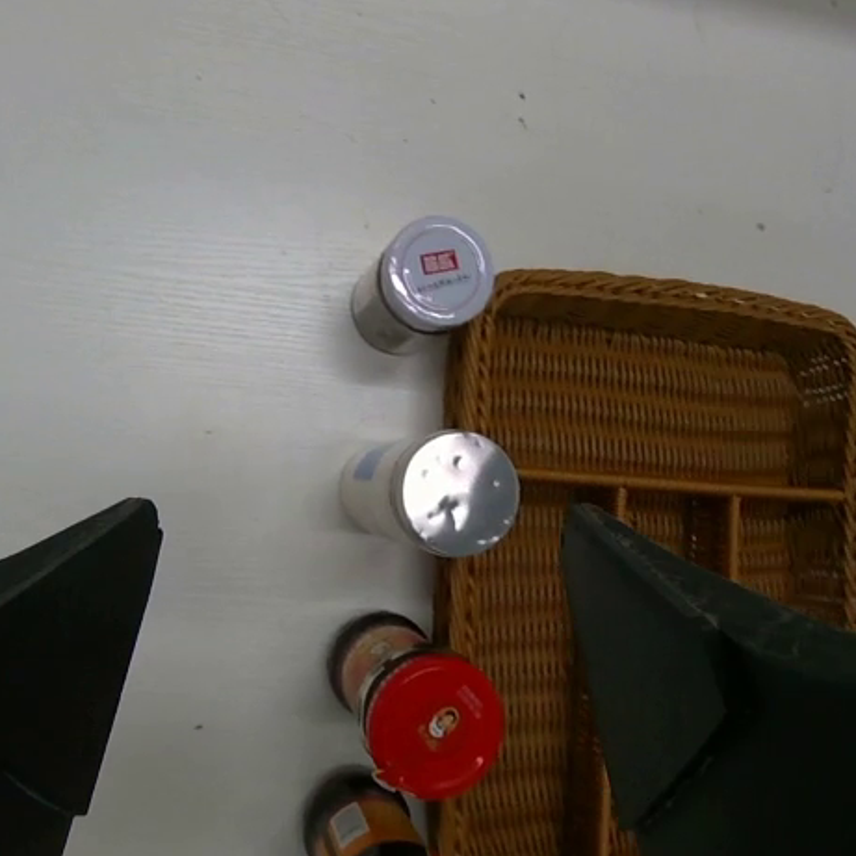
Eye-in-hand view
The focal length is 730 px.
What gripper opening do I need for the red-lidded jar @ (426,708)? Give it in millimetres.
From the image, the width of the red-lidded jar @ (426,708) is estimated at 60 millimetres.
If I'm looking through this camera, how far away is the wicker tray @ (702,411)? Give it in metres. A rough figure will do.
From where the picture was taken, the wicker tray @ (702,411) is about 0.53 metres away.
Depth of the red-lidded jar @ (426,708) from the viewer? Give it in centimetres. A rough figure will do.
Measured from the camera, the red-lidded jar @ (426,708) is 34 centimetres away.
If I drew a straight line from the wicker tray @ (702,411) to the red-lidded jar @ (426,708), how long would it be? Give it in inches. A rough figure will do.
Going straight from the wicker tray @ (702,411) to the red-lidded jar @ (426,708) covers 13 inches.
